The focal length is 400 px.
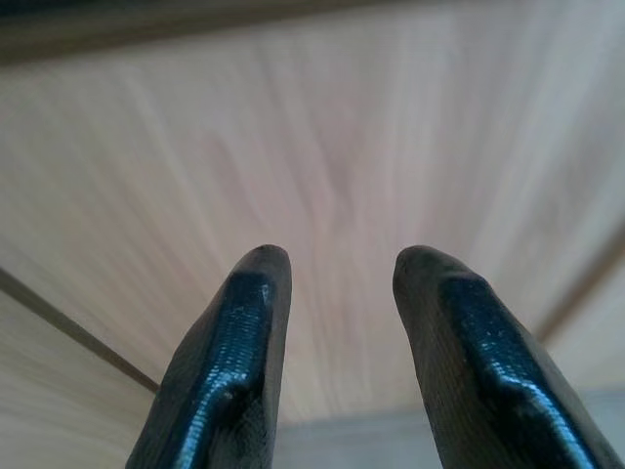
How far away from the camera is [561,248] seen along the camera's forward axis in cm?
31.8

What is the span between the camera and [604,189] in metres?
0.264

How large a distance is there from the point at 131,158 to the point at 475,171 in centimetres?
19.7

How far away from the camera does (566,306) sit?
40.4 cm

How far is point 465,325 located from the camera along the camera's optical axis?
62 mm

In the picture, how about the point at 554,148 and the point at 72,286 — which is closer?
the point at 554,148

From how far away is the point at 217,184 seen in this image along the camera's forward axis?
22.8cm

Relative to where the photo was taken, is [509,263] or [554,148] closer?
[554,148]

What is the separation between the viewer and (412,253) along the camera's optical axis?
0.097 m

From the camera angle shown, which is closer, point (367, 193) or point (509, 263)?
point (367, 193)

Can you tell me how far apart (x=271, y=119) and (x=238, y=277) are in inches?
5.57

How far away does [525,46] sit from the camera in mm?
177

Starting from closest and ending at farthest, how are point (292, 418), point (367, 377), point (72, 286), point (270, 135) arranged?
point (270, 135)
point (72, 286)
point (367, 377)
point (292, 418)

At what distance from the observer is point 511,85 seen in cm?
19.3

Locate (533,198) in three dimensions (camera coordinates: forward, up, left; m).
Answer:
(0.265, 0.022, -0.147)

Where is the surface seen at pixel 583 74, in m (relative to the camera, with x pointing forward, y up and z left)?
(0.192, 0.076, -0.131)

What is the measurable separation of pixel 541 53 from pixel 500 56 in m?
0.019

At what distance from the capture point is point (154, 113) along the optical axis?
188 mm

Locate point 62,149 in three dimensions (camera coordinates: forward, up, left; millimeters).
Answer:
(199, 42, 129)

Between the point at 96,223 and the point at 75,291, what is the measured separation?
95 millimetres

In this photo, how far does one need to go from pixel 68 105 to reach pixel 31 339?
0.225 meters

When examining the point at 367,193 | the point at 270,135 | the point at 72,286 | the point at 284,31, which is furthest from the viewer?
the point at 72,286
